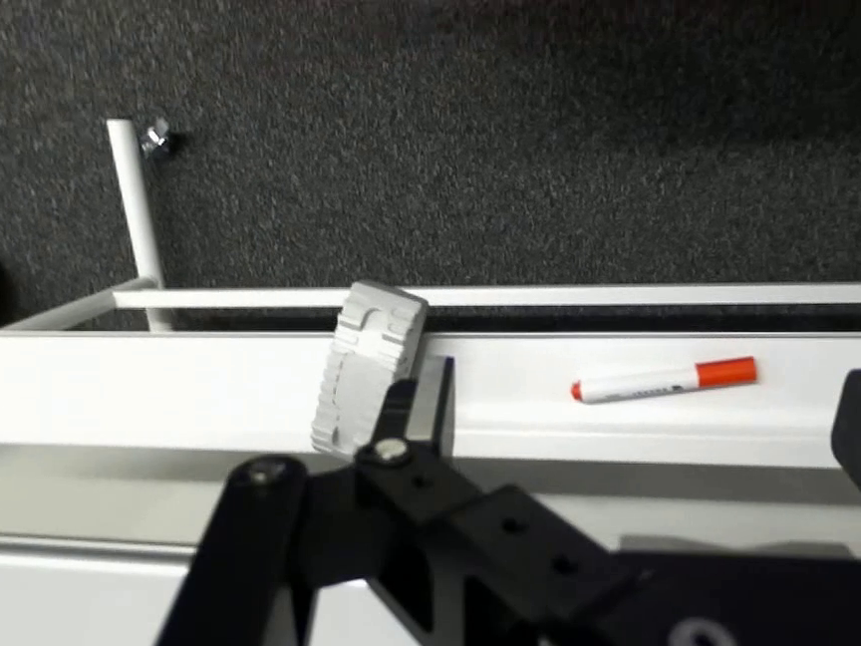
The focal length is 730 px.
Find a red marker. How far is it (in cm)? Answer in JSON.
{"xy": [664, 380], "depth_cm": 53.1}
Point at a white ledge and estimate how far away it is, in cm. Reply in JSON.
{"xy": [93, 389], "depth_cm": 63.0}
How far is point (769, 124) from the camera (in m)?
1.06
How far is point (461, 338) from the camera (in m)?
0.57
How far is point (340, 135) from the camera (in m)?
1.18
